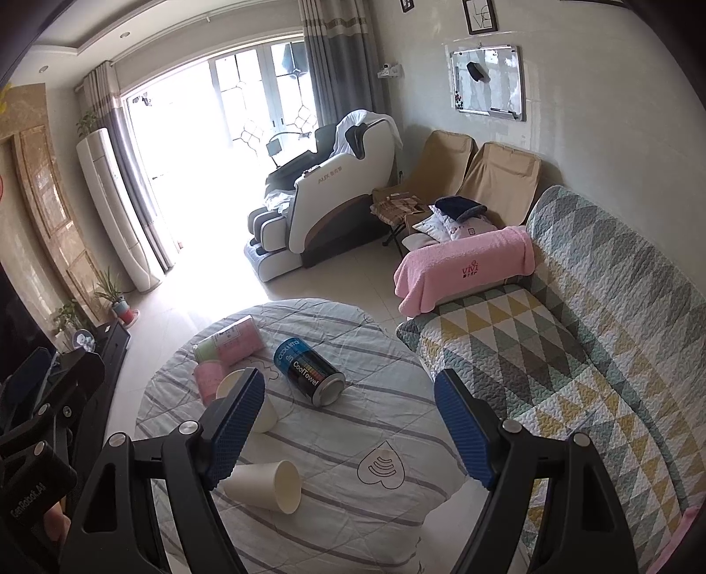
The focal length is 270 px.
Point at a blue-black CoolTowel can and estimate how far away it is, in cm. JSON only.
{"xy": [300, 363], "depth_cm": 40.2}
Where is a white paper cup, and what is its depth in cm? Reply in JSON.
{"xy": [273, 487], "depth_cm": 24.9}
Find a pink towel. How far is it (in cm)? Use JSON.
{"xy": [432, 273], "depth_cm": 90.7}
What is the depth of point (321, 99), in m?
1.993
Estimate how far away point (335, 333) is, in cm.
51.7
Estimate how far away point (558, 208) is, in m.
0.830
